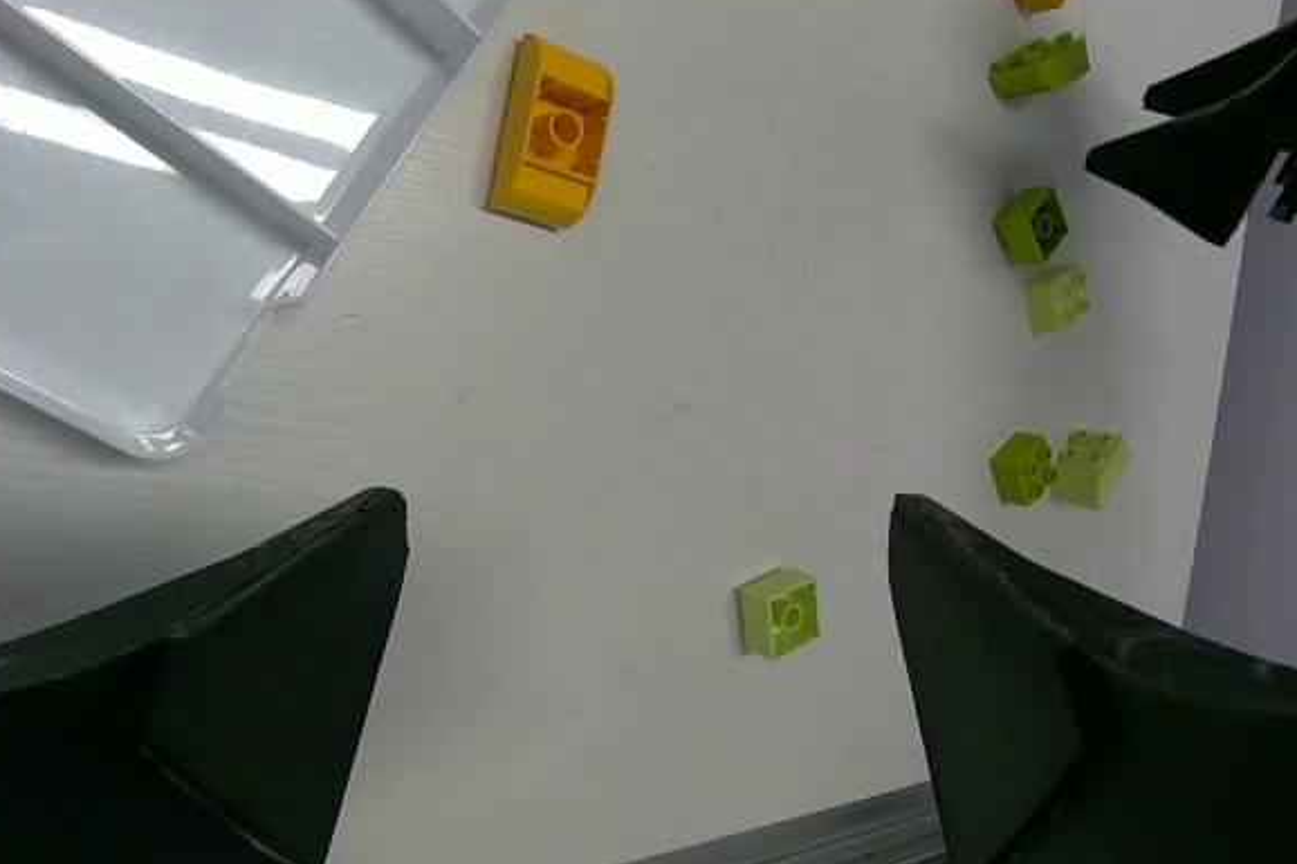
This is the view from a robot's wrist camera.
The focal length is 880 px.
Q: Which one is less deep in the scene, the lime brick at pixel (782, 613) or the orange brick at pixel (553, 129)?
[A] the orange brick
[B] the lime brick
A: [A] the orange brick
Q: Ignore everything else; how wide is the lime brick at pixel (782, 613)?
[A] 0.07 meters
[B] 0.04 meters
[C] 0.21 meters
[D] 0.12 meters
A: [B] 0.04 meters
